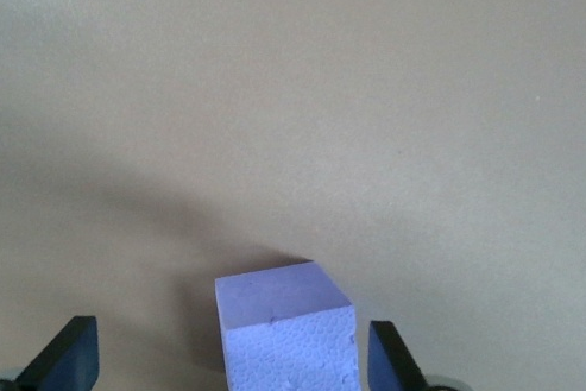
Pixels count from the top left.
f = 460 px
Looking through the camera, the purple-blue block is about 20.0 centimetres away.
